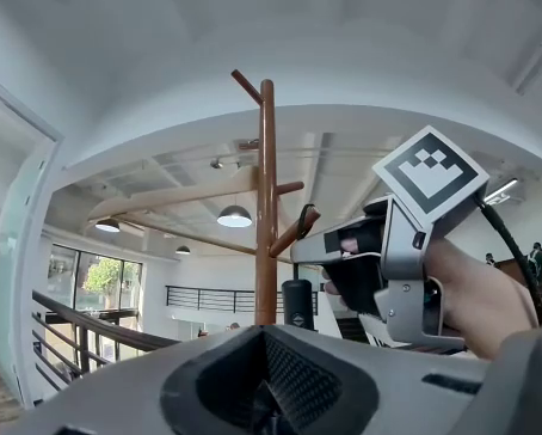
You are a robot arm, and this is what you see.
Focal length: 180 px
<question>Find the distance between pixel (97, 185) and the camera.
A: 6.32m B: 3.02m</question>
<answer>B</answer>
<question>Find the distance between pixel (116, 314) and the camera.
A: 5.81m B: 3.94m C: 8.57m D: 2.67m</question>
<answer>B</answer>
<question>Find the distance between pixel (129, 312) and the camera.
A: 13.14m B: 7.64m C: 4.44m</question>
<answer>C</answer>
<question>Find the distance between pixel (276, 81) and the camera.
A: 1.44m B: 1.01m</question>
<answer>B</answer>
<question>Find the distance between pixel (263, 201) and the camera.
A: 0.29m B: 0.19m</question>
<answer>A</answer>
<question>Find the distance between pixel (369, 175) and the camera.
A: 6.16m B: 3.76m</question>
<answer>B</answer>
